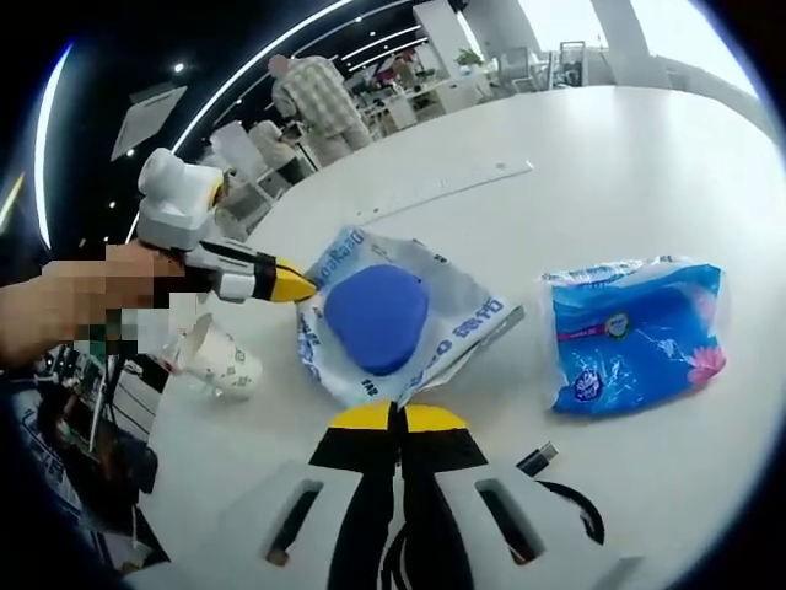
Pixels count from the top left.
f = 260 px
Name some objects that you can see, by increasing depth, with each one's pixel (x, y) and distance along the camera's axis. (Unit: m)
1. black USB cable: [533, 464], 0.089 m
2. blue rounded object: [378, 314], 0.179 m
3. paper cup: [208, 352], 0.190 m

